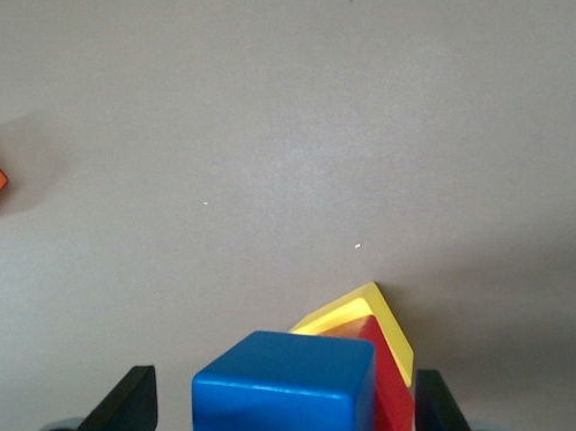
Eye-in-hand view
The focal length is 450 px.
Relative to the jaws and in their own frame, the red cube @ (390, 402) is 3.7 centimetres right, 1.2 centimetres down and 0.6 centimetres forward.
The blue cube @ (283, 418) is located 3.7 centimetres from the end effector's fingertips.
